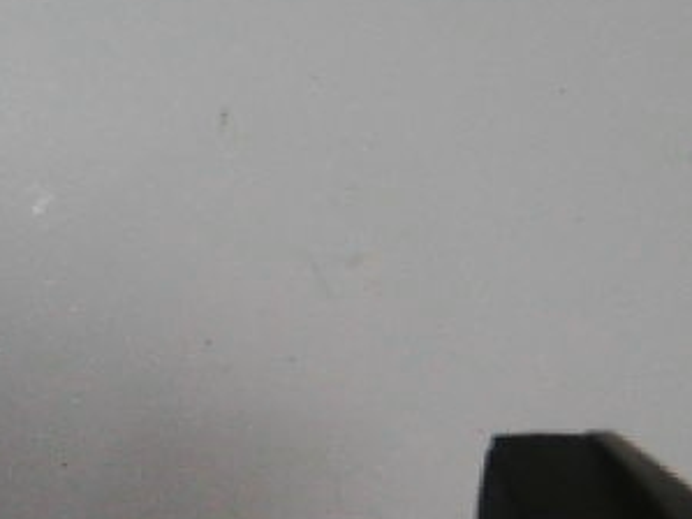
how far apart the surface at (28, 77) and the surface at (112, 422)
[inches] No need to be exact. Reply in plain English. Somewhere around 5 inches.
How far away does the surface at (28, 77) sit from the point where this was shot, in inches? No need to be exact. Reply in plain English. 14 inches or so.
How far back from the lens is the surface at (598, 385), in inches? No need to be exact. Reply in plain English. Roughly 14 inches from the viewpoint.
Please tell me the depth of the surface at (584, 154) as seen from the camera. [inches] No need to be exact. Reply in plain English. Estimated at 15 inches.
